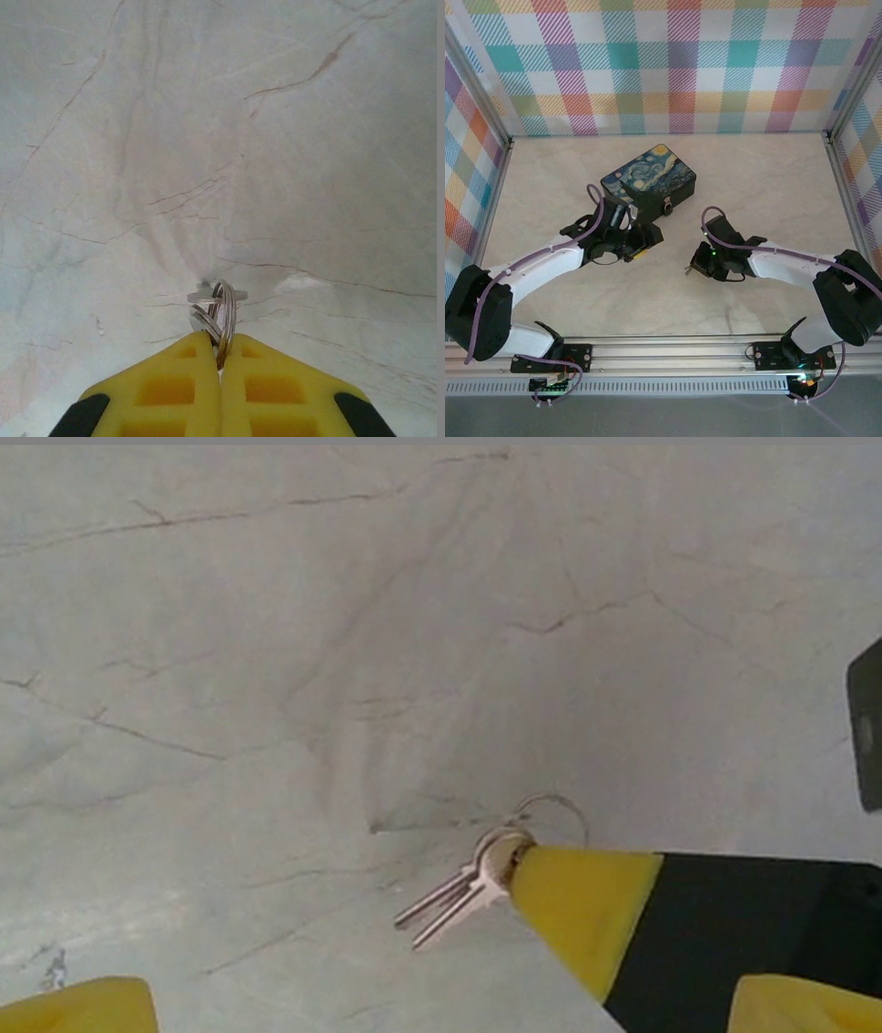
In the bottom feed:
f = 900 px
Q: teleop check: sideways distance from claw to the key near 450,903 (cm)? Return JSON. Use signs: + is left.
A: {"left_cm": -0.3}
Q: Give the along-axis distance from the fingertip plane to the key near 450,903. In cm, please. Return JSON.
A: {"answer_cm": 12.5}
